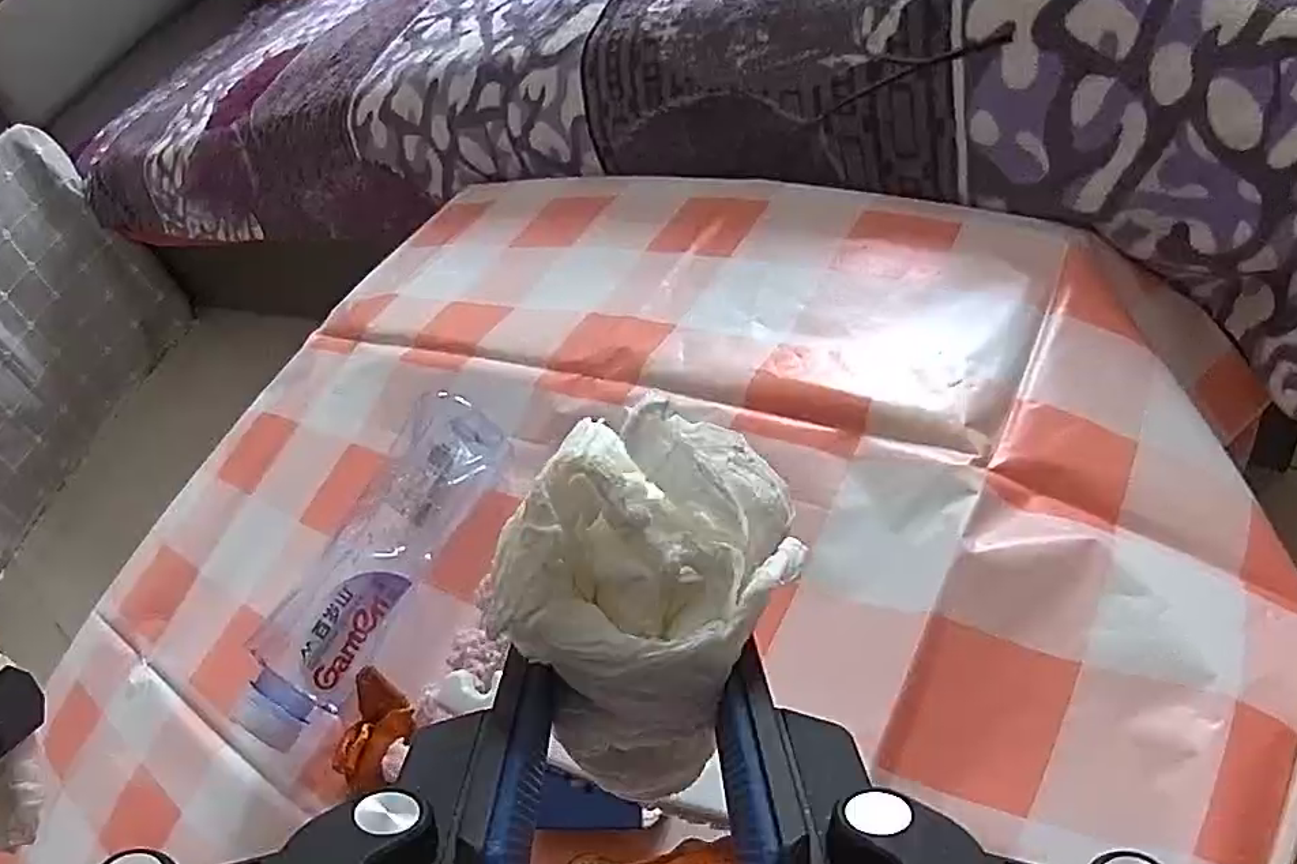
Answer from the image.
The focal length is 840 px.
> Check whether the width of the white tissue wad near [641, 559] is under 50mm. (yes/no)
yes
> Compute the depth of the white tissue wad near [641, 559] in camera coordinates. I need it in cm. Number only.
10.2
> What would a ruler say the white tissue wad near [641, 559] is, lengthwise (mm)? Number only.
49
